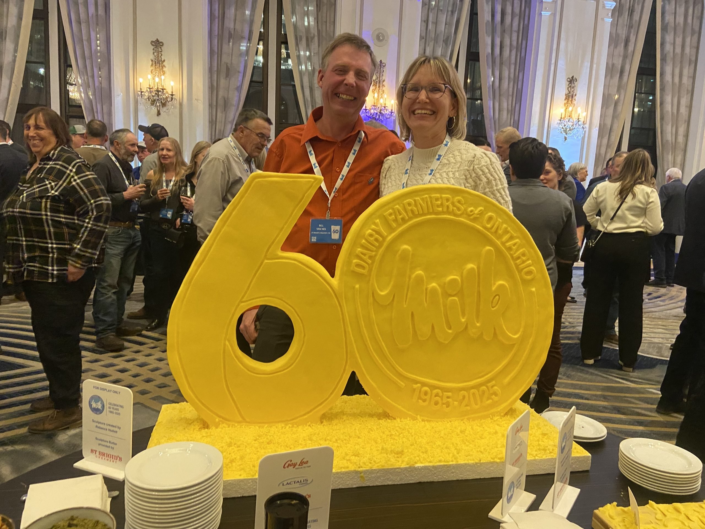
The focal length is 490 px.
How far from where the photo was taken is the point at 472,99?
8.94 m

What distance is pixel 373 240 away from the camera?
4.36 ft

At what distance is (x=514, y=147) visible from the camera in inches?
101

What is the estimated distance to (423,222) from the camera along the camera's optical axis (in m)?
1.36

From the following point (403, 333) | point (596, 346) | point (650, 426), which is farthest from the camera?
point (596, 346)

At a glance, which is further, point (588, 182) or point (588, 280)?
point (588, 182)

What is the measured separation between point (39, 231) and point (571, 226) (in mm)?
2693

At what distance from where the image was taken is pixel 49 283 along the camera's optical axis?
240cm

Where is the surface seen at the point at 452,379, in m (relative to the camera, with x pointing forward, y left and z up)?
(1.41, -0.29, -0.33)

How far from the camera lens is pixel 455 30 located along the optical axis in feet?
27.5

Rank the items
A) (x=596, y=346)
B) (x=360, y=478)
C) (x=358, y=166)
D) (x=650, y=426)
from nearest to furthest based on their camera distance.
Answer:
(x=360, y=478)
(x=358, y=166)
(x=650, y=426)
(x=596, y=346)

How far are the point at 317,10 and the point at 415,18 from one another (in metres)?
1.61

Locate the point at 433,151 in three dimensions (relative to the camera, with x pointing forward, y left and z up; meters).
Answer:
(1.50, -0.25, 0.35)

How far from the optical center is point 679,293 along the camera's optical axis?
6.86m

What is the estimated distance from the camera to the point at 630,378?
3.62 meters

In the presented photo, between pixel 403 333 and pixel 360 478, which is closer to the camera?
pixel 360 478

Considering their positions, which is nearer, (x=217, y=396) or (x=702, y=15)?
(x=217, y=396)

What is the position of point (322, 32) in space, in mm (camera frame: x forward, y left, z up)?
(8062, 504, 3831)

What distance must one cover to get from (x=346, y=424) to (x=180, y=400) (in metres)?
1.93

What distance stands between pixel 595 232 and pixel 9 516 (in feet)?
13.9

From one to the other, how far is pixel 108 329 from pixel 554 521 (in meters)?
3.72

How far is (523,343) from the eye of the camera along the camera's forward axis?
145cm

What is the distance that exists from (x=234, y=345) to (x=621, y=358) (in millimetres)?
3532
